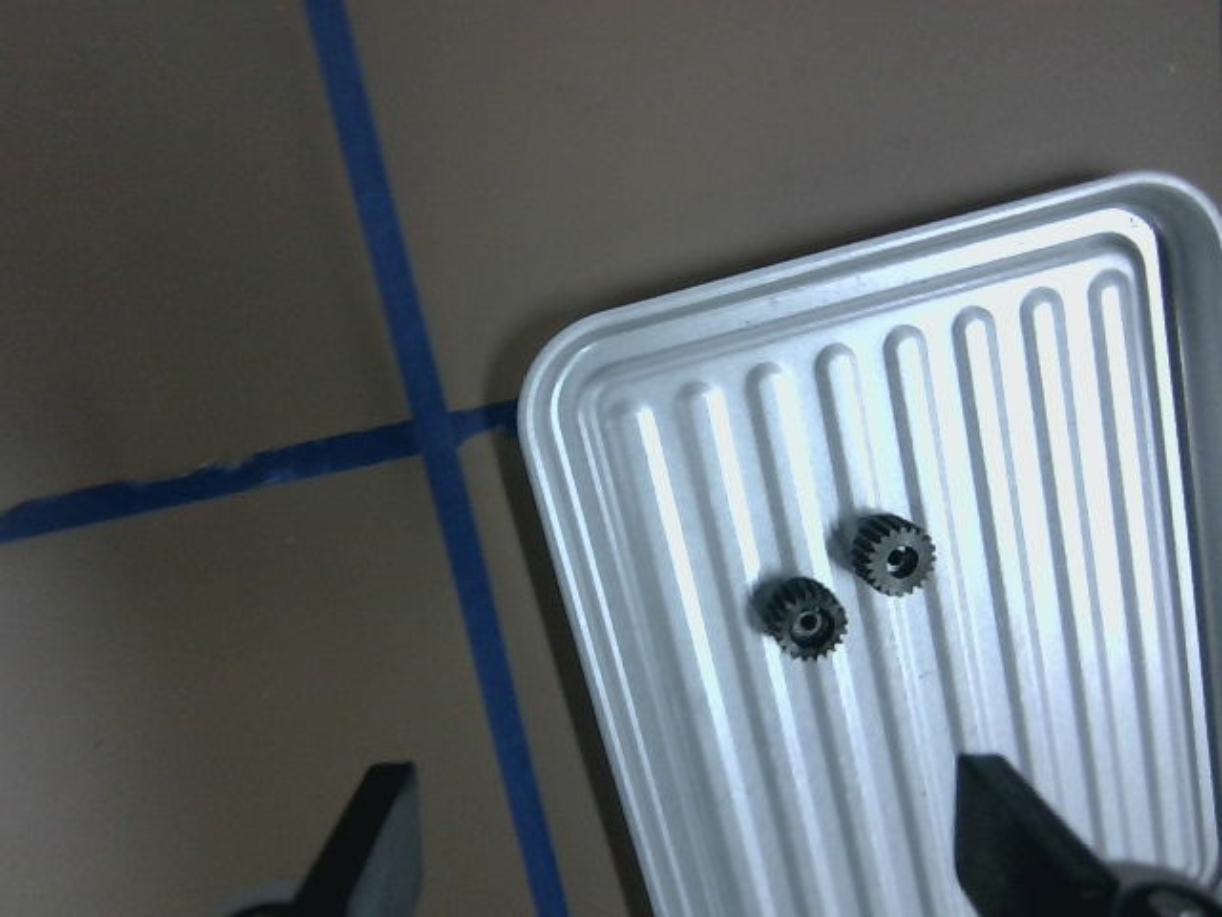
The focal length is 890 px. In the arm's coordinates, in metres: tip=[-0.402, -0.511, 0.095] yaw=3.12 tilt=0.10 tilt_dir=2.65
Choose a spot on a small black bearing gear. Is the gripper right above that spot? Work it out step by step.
Small black bearing gear: at (892, 549)
Going straight down, the gripper lands at: (626, 603)
Gap right in the picture ≈ 0.075 m
Gap up in the picture ≈ 0.016 m
Picture right, in the arm's axes = (cos(yaw), sin(yaw)) = (cos(3.12), sin(3.12)) = (-1.000, 0.022)
Picture up, in the arm's axes = (-sin(yaw), cos(yaw)) = (-0.022, -1.000)
Move = gap right × picture right + gap up × picture up = 0.075 × (-1.000, 0.022) + 0.016 × (-0.022, -1.000) = (-0.075, -0.014) m
Target = tip + move = (-0.402, -0.511) + (-0.075, -0.014) = (-0.477, -0.525) m
Length of the move = √((-0.075)² + (-0.014)²) = 0.076 m
Lined up (within 0.02 m)? 0.076 ≥ 0.02, so no
